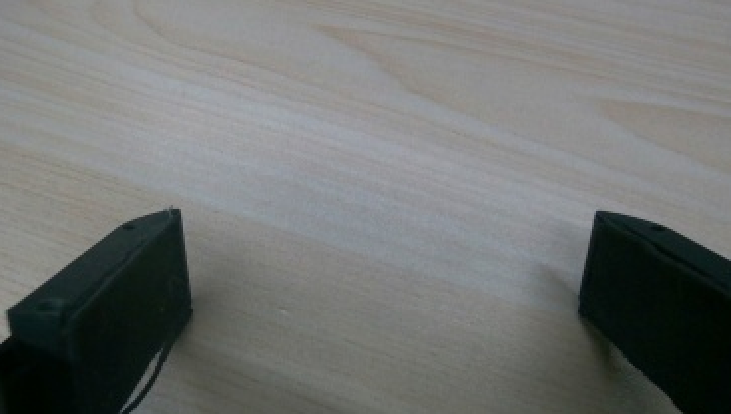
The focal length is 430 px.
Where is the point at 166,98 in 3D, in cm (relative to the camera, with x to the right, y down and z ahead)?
(-5.9, -3.2, 12.4)

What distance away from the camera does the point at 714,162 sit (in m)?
0.12

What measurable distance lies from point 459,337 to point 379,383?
2.0cm

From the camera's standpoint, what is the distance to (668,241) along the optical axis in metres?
0.07

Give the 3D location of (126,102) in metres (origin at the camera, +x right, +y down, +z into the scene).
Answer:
(-0.070, -0.031, 0.123)

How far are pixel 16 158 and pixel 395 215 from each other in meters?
0.10

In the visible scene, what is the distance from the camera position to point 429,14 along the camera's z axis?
0.471ft

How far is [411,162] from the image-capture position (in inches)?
4.61

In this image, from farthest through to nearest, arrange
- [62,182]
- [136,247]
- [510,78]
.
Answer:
[510,78] > [62,182] > [136,247]

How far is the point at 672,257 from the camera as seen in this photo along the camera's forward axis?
0.225 feet

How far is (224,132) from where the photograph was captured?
11.9 cm

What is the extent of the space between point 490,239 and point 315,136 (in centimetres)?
5.4

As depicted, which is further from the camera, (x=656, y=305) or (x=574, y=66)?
(x=574, y=66)

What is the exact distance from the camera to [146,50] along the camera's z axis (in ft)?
0.43

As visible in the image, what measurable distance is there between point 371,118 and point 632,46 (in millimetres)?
89

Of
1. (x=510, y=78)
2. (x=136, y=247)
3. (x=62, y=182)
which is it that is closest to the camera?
(x=136, y=247)

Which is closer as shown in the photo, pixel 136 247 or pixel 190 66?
pixel 136 247

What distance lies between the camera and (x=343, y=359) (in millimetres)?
94

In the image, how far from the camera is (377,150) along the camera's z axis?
11.9 centimetres

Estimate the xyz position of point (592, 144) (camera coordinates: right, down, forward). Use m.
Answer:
(0.063, -0.017, 0.122)

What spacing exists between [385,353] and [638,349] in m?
0.05

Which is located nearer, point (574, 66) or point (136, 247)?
point (136, 247)

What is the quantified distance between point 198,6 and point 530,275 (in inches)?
5.24
